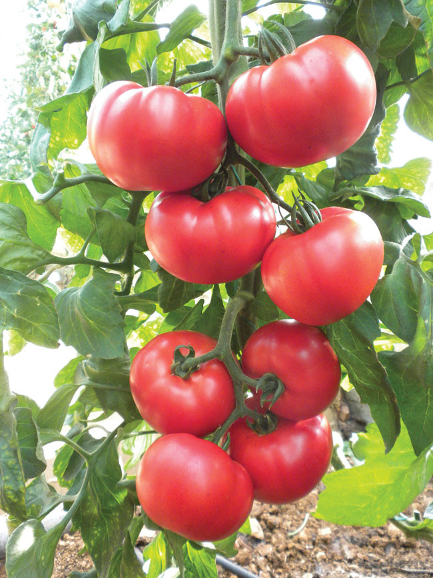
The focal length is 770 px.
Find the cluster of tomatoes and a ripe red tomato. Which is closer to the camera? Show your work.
Cluster of tomatoes: at (232, 252), depth ≈ 44.9 cm
Ripe red tomato: at (303, 103), depth ≈ 39.9 cm
Depths: 39.9 < 44.9
Closer: ripe red tomato
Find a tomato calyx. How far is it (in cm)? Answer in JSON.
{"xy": [274, 44], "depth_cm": 42.7}
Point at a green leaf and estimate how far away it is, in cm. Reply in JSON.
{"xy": [367, 368], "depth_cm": 49.4}
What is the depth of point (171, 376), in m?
0.489
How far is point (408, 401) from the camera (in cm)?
49.2
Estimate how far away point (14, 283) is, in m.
0.517
